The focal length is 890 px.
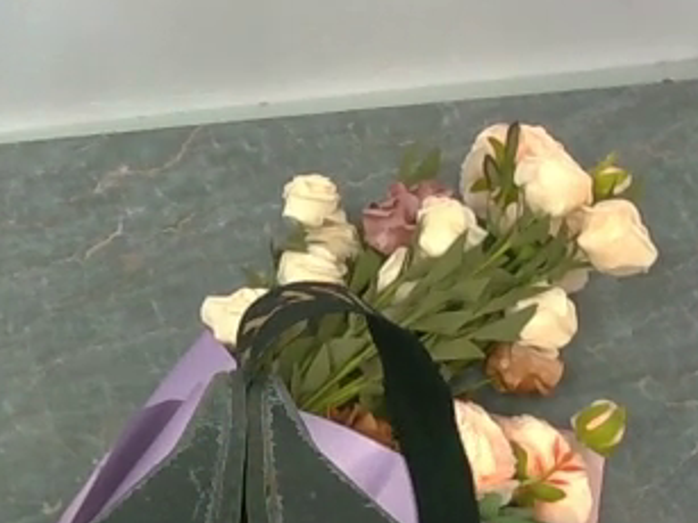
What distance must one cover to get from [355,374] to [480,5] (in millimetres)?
350

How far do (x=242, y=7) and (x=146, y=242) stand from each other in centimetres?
19.9

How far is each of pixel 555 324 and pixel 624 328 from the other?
0.375ft

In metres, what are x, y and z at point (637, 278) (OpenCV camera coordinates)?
(0.201, 0.012, 0.645)

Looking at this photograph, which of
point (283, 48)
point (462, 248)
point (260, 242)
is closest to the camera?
point (462, 248)

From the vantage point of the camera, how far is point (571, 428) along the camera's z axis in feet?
1.894

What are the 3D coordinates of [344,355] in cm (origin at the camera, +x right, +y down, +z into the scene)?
(-0.4, 5.5, 51.6)

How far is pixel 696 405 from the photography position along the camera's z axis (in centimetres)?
58.9

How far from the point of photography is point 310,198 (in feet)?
1.955

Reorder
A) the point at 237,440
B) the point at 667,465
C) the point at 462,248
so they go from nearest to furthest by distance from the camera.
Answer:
1. the point at 237,440
2. the point at 462,248
3. the point at 667,465

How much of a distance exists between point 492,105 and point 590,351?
0.237 meters

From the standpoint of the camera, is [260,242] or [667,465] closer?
[667,465]

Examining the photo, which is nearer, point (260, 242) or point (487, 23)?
point (260, 242)

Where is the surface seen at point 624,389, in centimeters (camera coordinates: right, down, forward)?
(17.7, 8.4, 59.6)

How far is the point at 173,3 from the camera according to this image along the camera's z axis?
0.684 meters

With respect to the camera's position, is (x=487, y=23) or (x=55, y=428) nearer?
(x=55, y=428)

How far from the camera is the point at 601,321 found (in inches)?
24.65

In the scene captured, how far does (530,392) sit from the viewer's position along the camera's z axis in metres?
0.580

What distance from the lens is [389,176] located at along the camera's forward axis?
0.707 meters

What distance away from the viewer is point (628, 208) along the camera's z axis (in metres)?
0.539

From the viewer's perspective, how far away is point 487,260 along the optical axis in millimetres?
534

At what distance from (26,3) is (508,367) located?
1.479 feet

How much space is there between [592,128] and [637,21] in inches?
3.97
